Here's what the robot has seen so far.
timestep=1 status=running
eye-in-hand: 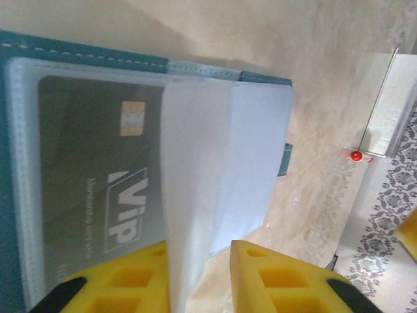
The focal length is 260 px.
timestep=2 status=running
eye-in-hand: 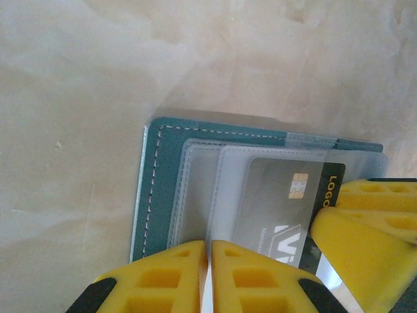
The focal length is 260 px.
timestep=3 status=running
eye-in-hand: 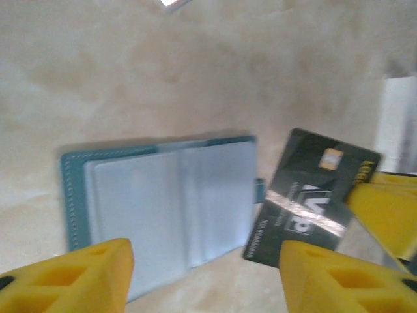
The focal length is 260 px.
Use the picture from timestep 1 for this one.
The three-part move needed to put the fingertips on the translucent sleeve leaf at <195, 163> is 0.005 metres left, 0.023 metres up and 0.027 metres forward.
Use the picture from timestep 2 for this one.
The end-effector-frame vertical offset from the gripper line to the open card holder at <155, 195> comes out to 0.027 metres up.
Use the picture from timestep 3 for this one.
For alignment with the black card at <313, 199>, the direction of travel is right.
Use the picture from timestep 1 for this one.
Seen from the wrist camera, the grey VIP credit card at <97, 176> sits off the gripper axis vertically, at 0.033 metres up.
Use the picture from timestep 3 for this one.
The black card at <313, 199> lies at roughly 0.146 metres from the camera.
